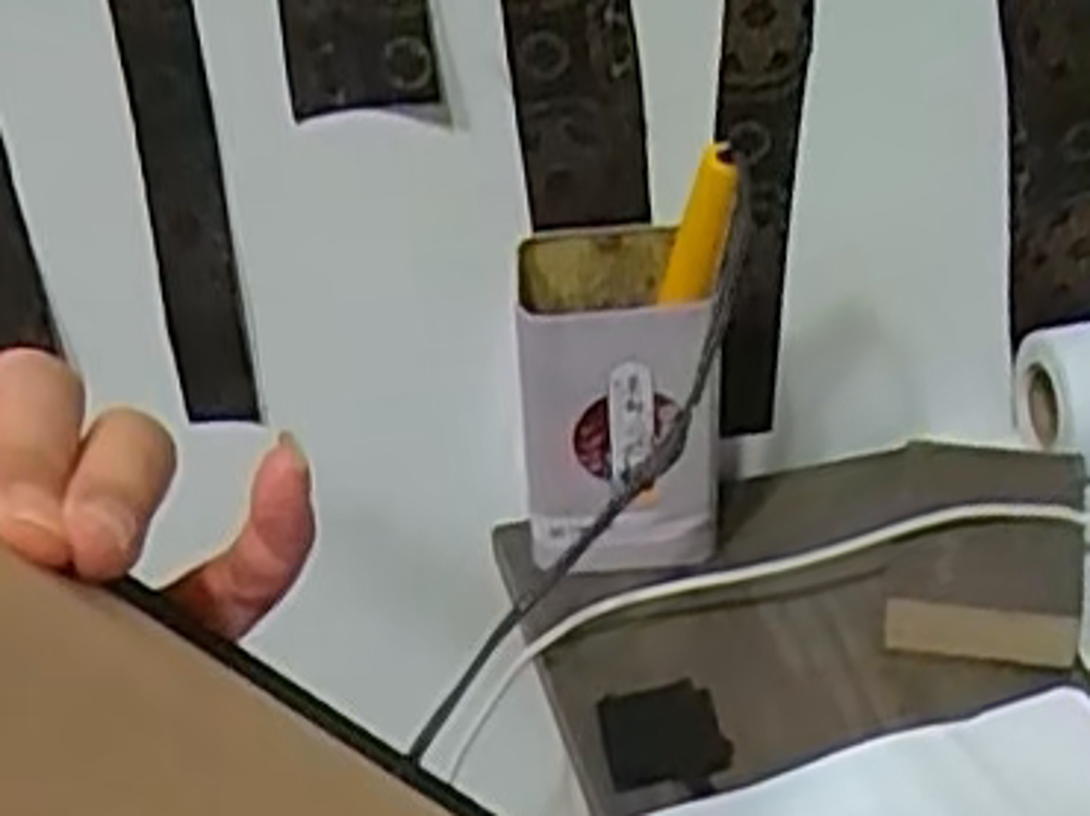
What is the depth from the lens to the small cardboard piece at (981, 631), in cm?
59.8
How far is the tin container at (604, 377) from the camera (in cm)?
62.7
